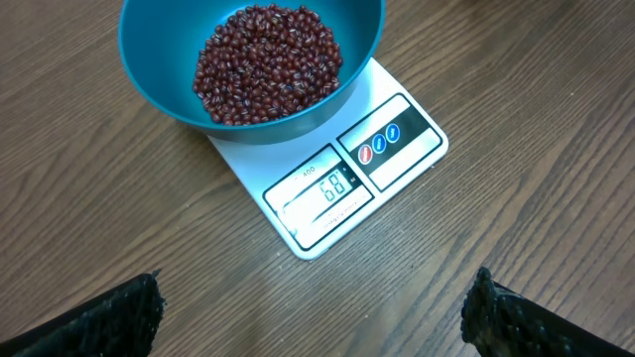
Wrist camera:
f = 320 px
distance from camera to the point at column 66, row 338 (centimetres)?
6.2 cm
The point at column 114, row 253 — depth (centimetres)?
26.0 cm
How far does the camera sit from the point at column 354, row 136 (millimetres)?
257 mm
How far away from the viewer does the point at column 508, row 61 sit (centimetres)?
29.5 cm
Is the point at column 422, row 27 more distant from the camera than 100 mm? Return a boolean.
true
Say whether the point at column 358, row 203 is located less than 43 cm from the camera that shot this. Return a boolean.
true
